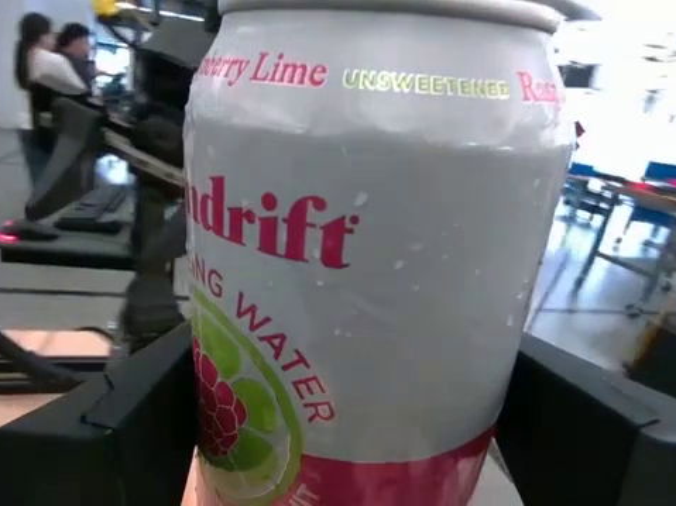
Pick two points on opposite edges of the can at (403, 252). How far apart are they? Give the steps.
Physical span ≈ 5.6 cm
Endpoints: (189, 252), (542, 252)
Apparent span = 542 − 189 = 353 px
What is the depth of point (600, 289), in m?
3.942
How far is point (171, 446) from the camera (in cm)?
7.8
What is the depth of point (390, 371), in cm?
6.6
